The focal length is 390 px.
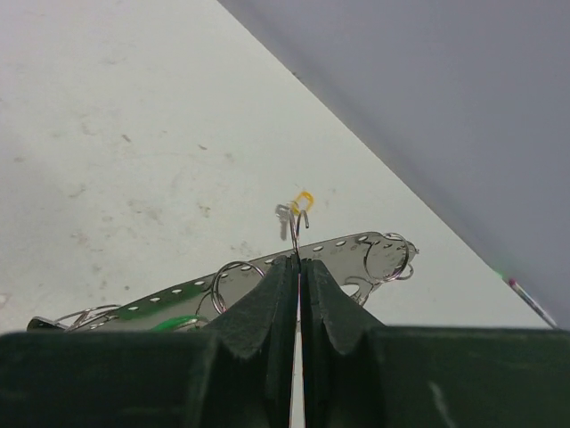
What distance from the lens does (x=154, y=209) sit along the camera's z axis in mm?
431

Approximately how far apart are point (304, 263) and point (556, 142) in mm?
614

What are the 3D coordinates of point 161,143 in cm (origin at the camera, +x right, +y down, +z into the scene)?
(-15.1, -8.7, 48.4)

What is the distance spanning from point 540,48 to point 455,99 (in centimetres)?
13.4

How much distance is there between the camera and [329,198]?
0.58 m

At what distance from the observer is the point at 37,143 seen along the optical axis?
0.41 m

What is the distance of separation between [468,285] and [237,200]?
0.42 metres

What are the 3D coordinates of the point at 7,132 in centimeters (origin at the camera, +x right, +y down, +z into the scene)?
(-27.7, -8.2, 39.8)

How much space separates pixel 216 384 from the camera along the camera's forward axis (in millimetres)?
32

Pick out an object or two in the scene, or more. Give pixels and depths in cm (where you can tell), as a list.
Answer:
- keyring (404, 262)
- yellow key (308, 198): 55.8 cm

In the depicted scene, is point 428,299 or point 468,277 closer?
point 428,299

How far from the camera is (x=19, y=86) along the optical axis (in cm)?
43.0

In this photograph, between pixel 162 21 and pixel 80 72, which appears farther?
pixel 162 21

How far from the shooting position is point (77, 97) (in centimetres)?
45.9

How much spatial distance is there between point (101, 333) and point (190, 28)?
683 mm

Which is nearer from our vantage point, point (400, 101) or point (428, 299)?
point (428, 299)

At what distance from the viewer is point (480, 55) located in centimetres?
56.2

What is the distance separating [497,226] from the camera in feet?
2.27
